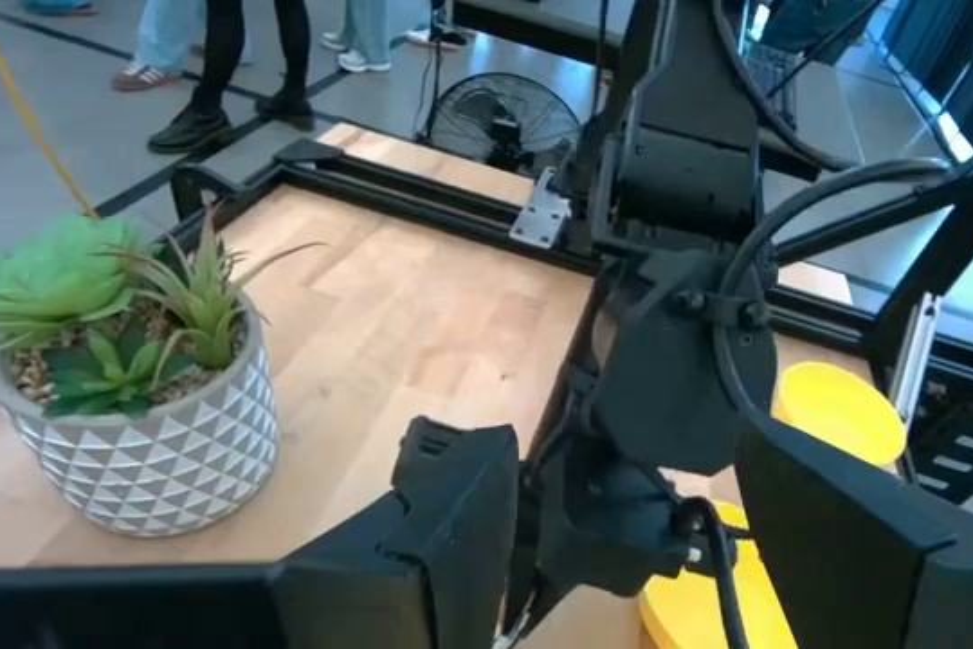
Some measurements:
Right now, the green plant at pixel column 107, row 372 is thirty-one centimetres from the gripper tips.
